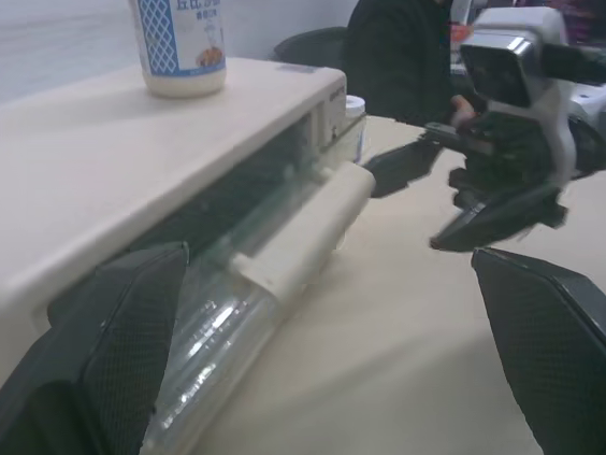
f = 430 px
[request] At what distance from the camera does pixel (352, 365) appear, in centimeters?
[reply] About 30.5 cm.
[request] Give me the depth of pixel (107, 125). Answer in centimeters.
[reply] About 24.1 cm.
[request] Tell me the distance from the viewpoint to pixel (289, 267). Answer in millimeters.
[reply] About 196 mm.
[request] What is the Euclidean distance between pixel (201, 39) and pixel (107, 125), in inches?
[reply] About 3.0 in.
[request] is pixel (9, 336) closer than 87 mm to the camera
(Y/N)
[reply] N.
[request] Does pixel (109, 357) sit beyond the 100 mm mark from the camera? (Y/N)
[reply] N.
